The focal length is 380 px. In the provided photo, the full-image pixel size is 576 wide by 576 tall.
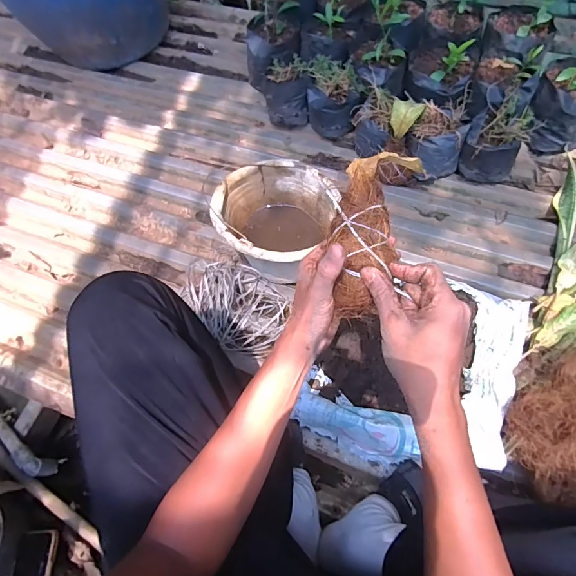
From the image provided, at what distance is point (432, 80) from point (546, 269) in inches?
19.44

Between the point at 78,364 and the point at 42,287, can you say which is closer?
the point at 78,364

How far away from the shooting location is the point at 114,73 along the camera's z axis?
1187 millimetres

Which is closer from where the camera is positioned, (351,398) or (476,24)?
(351,398)

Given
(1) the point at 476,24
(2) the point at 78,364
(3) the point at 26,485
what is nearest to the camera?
(2) the point at 78,364

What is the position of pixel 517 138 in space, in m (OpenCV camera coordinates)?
(0.481, -0.313, 0.756)

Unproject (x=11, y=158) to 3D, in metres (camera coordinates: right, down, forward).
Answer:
(-0.742, -0.354, 1.054)

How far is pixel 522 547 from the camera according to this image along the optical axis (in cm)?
41.3

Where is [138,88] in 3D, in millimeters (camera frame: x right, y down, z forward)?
(-448, -604, 1145)

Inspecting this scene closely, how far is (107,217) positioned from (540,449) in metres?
0.994

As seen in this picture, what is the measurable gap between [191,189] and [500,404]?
803 mm

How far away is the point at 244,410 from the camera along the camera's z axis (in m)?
0.387

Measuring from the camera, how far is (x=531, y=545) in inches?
16.15

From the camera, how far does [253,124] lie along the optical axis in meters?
1.025

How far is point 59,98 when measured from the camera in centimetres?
114.1

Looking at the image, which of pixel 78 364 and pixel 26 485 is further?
pixel 26 485

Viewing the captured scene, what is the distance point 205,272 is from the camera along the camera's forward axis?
828 mm

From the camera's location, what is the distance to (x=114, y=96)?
1.134 meters

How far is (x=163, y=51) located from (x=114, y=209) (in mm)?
606

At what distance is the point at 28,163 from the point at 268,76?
688mm

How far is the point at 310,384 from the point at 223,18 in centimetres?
125.1

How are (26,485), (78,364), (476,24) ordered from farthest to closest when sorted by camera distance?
1. (476,24)
2. (26,485)
3. (78,364)

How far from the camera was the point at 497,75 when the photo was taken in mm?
828
